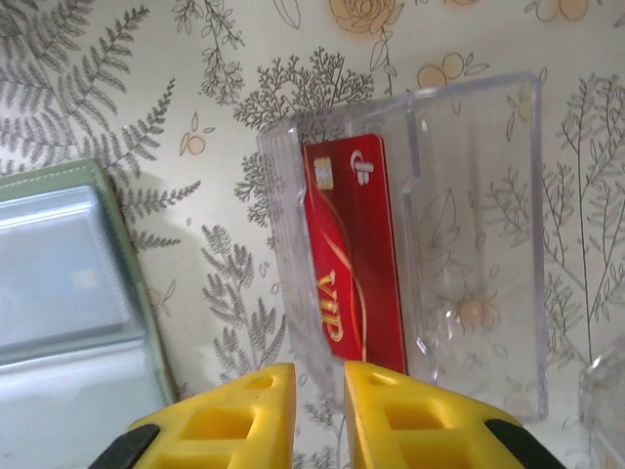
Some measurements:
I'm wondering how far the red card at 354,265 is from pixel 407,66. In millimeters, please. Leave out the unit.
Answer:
85
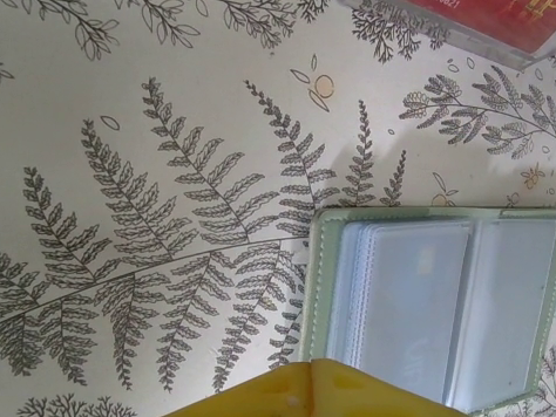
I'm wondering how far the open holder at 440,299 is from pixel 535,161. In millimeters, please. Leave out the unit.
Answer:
91
